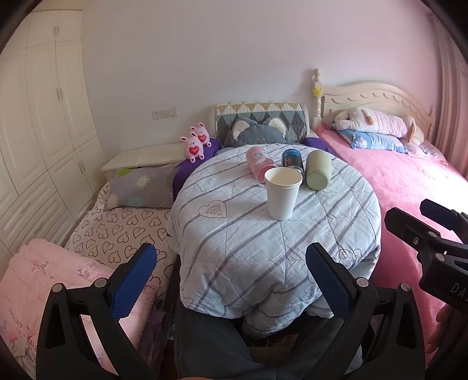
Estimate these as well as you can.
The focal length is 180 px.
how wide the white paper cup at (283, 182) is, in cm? About 5.9 cm.
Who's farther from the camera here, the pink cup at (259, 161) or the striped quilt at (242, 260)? The pink cup.
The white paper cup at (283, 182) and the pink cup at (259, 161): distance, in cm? About 15.7 cm.
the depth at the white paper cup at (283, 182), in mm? About 321 mm.
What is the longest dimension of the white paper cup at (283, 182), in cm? About 10.5 cm.
